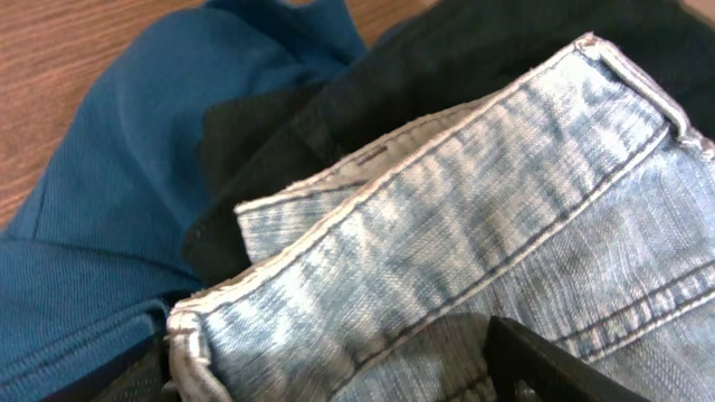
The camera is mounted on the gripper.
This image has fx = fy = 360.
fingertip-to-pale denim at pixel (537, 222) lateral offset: 49 mm to the right
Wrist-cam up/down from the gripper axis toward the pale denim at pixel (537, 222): Up
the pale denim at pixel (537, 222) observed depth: 96 mm
